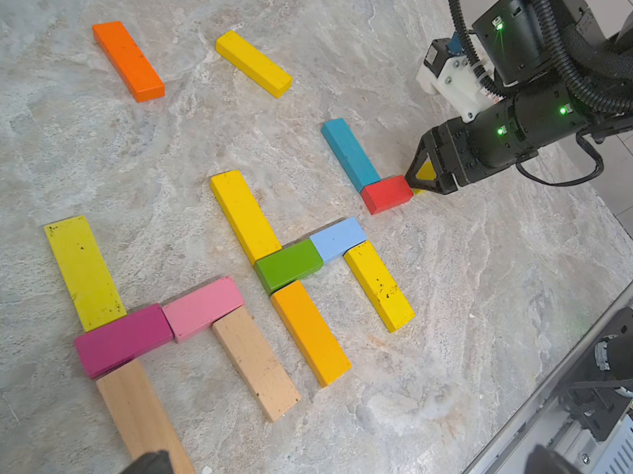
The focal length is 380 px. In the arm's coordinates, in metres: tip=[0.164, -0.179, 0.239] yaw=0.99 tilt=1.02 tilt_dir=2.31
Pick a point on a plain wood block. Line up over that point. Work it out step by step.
Plain wood block: pixel (237, 332)
Where the gripper would land: (234, 469)
Error right in the picture ≈ -0.012 m
Error up in the picture ≈ 0.094 m
Picture right, in the arm's axes = (cos(yaw), sin(yaw)) = (cos(0.99), sin(0.99)) = (0.549, 0.836)
Picture up, in the arm's axes = (-sin(yaw), cos(yaw)) = (-0.836, 0.549)
Move = error right * picture right + error up * picture up = -0.012 * (0.549, 0.836) + 0.094 * (-0.836, 0.549) = (-0.085, 0.042) m
New position = tip + move = (0.164, -0.179) + (-0.085, 0.042) = (0.079, -0.137) m
Length of the move = sqrt((-0.085)^2 + 0.042^2) = 0.095 m
Lined up already (within 0.02 m)? 0.095 >= 0.02, so no
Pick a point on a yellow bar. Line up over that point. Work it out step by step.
Yellow bar: pixel (70, 238)
Where the gripper would land: (234, 469)
Error right in the picture ≈ -0.148 m
Error up in the picture ≈ 0.148 m
Picture right, in the arm's axes = (cos(yaw), sin(yaw)) = (cos(0.99), sin(0.99)) = (0.549, 0.836)
Picture up, in the arm's axes = (-sin(yaw), cos(yaw)) = (-0.836, 0.549)
Move = error right * picture right + error up * picture up = -0.148 * (0.549, 0.836) + 0.148 * (-0.836, 0.549) = (-0.205, -0.042) m
New position = tip + move = (0.164, -0.179) + (-0.205, -0.042) = (-0.041, -0.221) m
Length of the move = sqrt((-0.205)^2 + (-0.042)^2) = 0.209 m
Lined up already (within 0.02 m)? 0.209 >= 0.02, so no
